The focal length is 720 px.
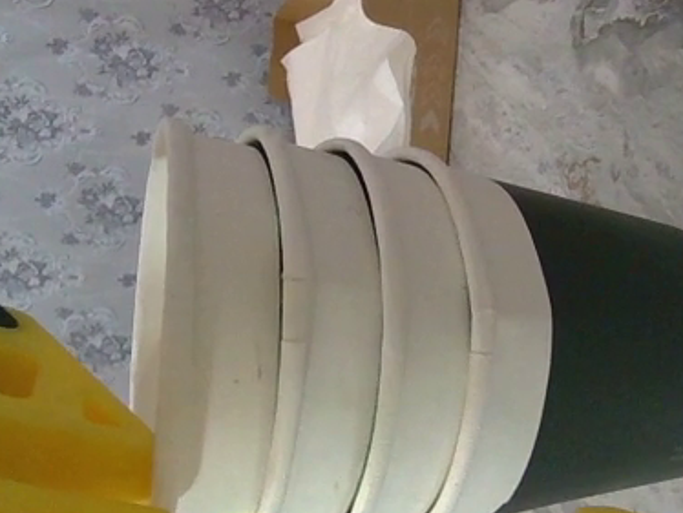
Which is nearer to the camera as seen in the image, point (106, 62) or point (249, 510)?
point (249, 510)

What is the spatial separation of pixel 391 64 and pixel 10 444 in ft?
1.012

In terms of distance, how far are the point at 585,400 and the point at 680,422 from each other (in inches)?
1.22

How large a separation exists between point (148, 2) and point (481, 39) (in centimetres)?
31.6

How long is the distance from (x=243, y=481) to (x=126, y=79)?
1.685ft

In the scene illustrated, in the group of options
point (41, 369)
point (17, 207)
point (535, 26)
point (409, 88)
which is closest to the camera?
point (41, 369)

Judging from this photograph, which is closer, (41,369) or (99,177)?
(41,369)

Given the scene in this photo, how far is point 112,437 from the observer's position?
108 mm

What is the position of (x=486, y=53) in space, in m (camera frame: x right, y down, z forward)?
(0.073, -0.101, 0.353)

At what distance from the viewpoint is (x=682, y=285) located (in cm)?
15.7

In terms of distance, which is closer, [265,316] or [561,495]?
[265,316]

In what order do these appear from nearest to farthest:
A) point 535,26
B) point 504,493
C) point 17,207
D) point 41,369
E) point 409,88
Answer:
point 41,369, point 504,493, point 535,26, point 409,88, point 17,207

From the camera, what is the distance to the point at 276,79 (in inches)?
22.84

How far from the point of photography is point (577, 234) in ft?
0.491

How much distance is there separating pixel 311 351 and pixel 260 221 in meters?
0.023

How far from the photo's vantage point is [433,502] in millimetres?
135

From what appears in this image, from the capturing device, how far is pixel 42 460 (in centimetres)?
10.6

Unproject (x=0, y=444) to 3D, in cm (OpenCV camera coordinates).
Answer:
(-4.7, 2.6, 10.4)

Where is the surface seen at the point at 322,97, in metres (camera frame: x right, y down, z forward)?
(-0.012, -0.108, 0.495)

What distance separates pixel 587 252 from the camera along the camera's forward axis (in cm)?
14.8

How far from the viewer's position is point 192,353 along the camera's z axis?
112 millimetres

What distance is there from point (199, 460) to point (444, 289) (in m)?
0.050

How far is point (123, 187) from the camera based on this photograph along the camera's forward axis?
589 mm
